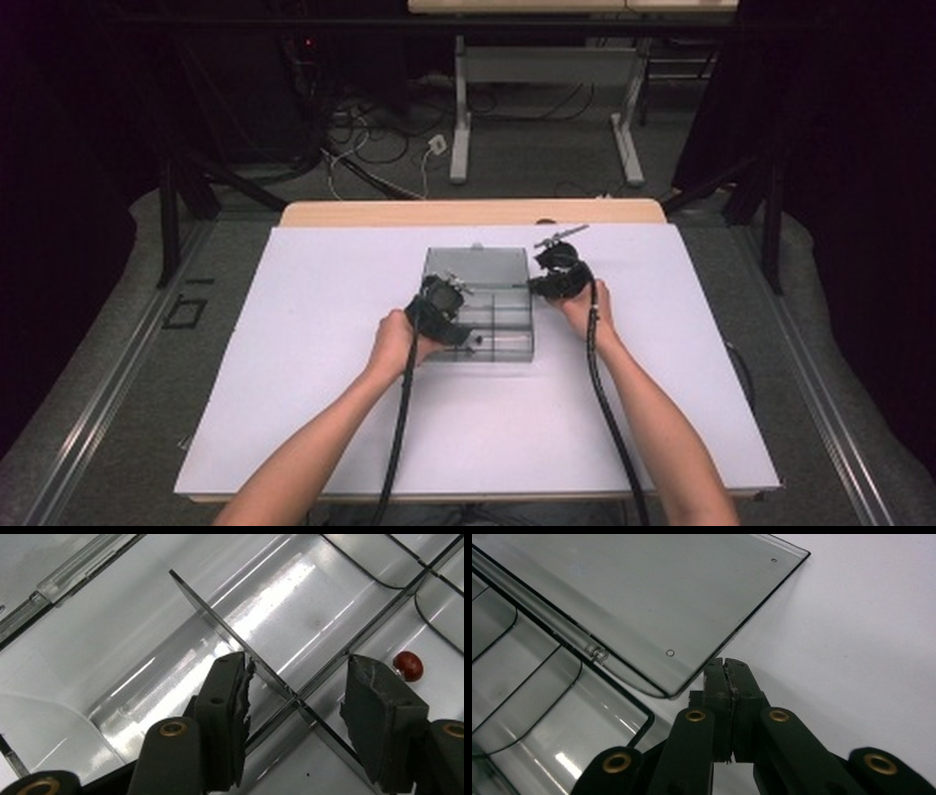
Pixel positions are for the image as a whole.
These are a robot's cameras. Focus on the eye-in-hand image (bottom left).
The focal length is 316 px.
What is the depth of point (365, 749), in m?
0.073
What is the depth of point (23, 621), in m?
0.081
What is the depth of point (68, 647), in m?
0.127
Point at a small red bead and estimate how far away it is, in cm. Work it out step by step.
Pixel: (407, 665)
Opposite edges: (399, 654), (419, 677)
Size in pixels = sqrt((419 - 399)^2 + (677 - 654)^2) = 30 px
Real size ≈ 1.0 cm
Depth = focal length * real size / size in pixels = 316 * 1.0 / 30 = 10.5 cm
